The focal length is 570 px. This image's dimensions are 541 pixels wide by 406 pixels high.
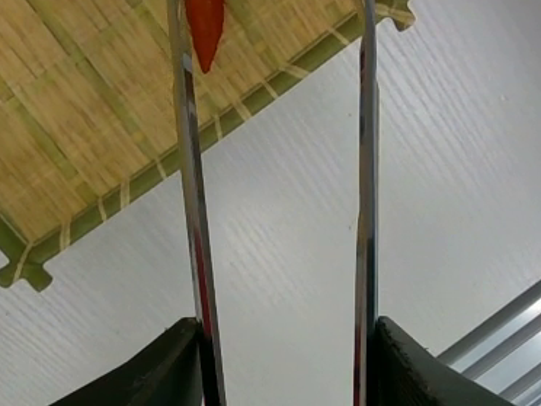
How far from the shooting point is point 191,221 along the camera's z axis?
0.905 feet

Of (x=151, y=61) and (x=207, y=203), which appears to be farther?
(x=207, y=203)

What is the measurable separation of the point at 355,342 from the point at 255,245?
7.6 centimetres

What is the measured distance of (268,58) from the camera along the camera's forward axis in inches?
10.28

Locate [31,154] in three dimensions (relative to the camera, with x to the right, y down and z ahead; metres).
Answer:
(-0.106, -0.021, 0.255)

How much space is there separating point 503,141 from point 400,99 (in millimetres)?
62

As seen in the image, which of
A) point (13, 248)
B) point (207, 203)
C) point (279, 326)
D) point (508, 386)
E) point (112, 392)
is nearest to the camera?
point (112, 392)

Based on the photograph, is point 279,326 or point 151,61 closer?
point 151,61

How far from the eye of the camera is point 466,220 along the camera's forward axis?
30.4cm

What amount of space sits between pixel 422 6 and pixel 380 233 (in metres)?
0.111

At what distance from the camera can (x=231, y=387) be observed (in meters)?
0.305

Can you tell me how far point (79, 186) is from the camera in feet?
0.853

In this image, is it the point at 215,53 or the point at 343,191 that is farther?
the point at 343,191

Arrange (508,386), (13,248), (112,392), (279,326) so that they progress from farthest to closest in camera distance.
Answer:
(508,386)
(279,326)
(13,248)
(112,392)

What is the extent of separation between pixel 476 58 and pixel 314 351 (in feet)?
0.566

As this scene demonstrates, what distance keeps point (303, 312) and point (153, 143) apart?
117 millimetres

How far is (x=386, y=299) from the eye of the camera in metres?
0.308

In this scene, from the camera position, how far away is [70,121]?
0.257 meters

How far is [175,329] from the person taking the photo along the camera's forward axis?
0.133m

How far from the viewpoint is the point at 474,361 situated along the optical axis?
32.7cm

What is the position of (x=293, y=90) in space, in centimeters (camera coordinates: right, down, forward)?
(1.1, -5.2, 27.4)

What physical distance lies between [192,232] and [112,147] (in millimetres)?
54

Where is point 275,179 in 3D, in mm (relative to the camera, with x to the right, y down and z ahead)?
(3, -11, 282)
